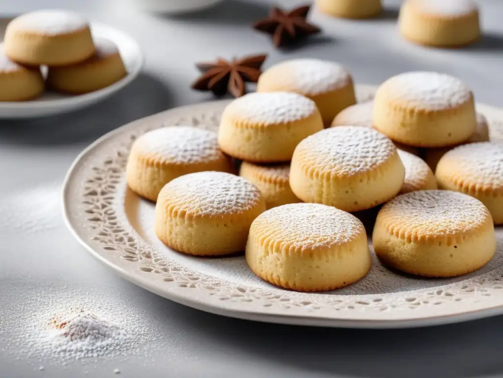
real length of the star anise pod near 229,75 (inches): 1.8
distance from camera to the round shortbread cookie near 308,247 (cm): 44.4
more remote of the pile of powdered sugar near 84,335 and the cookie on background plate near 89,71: cookie on background plate
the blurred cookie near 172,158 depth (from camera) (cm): 51.3
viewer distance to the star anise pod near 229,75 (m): 0.663
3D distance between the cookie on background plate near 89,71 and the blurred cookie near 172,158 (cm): 13.1
